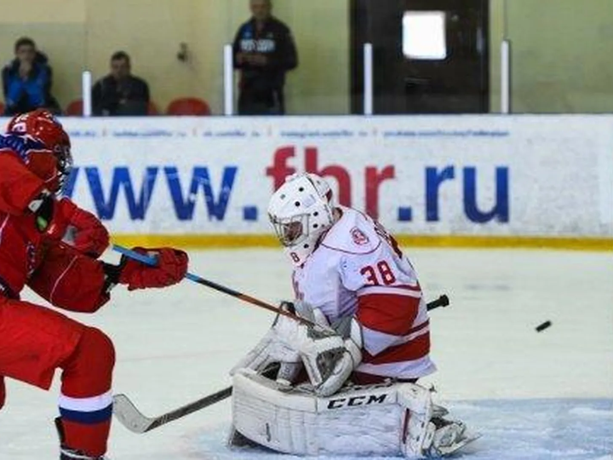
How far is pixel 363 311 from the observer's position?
314 inches

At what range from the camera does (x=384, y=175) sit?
1828cm

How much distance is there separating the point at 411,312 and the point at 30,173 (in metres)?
1.39

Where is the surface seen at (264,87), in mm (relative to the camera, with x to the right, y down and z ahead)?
(-214, -732, 19374)

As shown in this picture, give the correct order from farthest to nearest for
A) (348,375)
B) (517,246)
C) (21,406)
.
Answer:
(517,246) > (21,406) > (348,375)

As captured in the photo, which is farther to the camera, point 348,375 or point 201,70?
point 201,70

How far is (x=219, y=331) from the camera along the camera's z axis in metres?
12.4

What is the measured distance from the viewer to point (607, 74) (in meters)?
19.0

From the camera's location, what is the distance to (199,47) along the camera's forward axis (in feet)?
65.4

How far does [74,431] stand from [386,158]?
11419 mm

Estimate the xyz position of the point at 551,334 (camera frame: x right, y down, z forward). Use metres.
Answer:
(0.80, 0.34, 12.31)

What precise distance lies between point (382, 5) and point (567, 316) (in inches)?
267

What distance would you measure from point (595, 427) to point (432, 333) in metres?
3.30

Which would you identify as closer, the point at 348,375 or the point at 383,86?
the point at 348,375

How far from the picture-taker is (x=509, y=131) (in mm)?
18239

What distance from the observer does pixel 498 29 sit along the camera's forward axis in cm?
1938

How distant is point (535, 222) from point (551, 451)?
9619 millimetres

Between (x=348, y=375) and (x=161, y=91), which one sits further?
(x=161, y=91)

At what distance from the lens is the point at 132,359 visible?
11.2 metres

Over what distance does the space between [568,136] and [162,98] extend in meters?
2.54

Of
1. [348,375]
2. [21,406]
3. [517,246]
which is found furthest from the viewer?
[517,246]

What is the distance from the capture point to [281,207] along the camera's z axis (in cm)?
807

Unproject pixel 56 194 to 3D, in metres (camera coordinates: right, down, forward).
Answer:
(-0.47, -0.07, 7.13)
